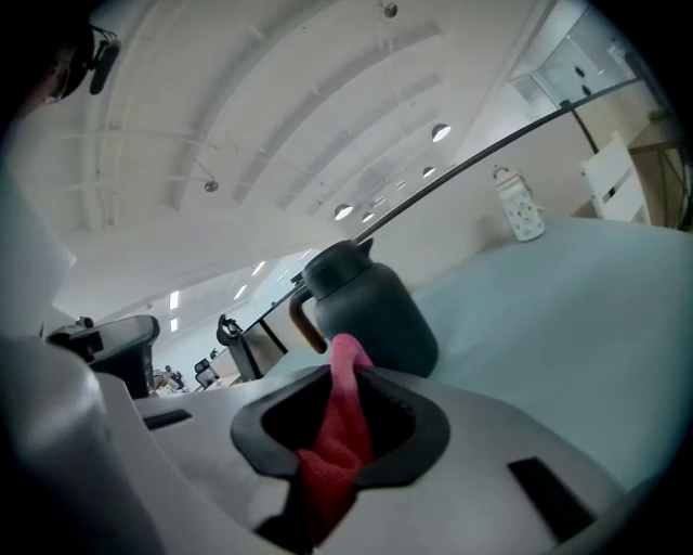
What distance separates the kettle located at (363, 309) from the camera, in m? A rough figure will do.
0.2
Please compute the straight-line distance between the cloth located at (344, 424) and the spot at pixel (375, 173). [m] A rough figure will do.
6.4
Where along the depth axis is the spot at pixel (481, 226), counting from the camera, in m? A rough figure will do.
0.4
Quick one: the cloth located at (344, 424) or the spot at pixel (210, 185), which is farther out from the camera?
spot at pixel (210, 185)
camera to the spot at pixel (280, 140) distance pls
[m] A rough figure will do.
2.4
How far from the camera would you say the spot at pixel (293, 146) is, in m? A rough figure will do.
2.7
